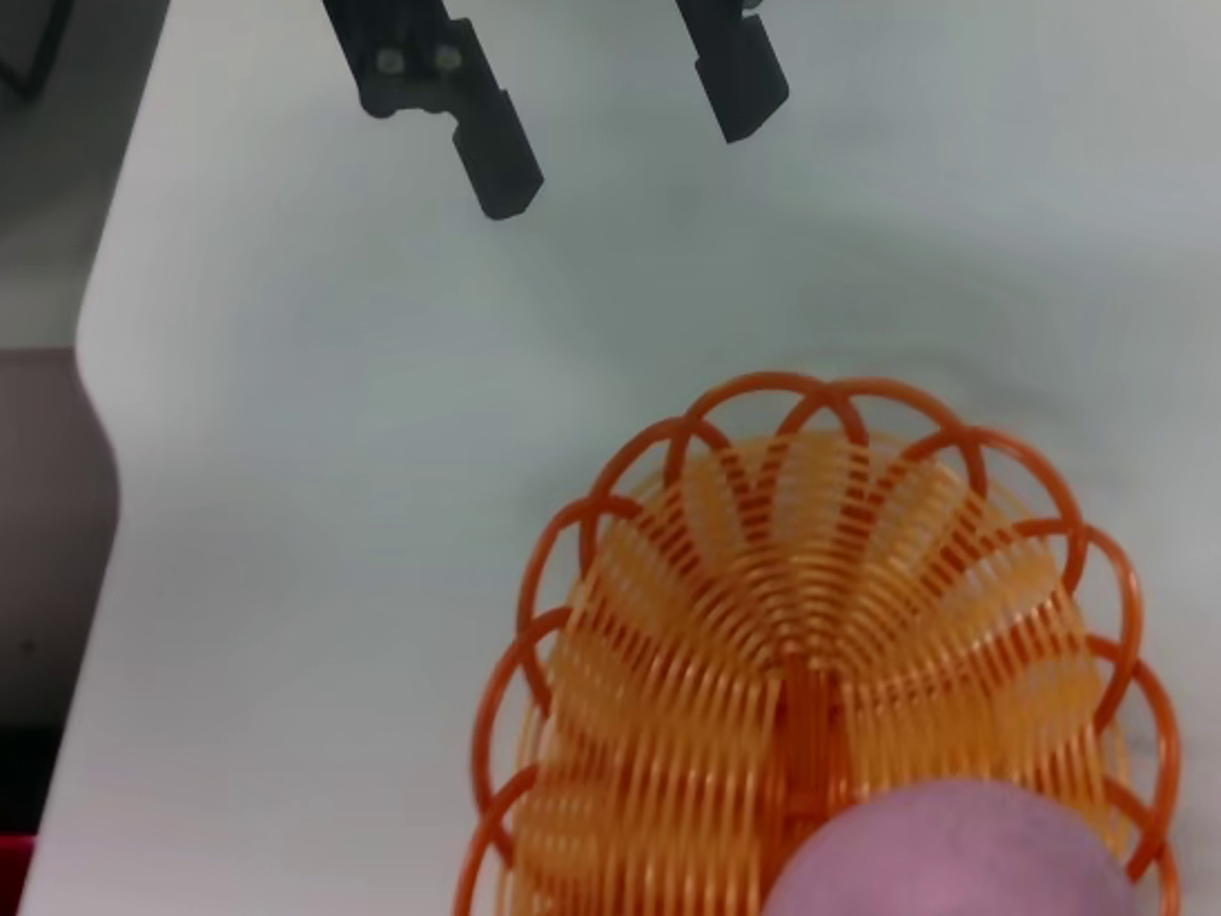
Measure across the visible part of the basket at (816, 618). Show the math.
Actual size: about 11.5 cm
Edges: (502, 659), (1137, 659)
Size in the image = 1137 - 502 = 635 px
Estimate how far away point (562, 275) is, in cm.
35.4
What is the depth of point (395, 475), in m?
0.323
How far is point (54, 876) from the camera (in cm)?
27.6
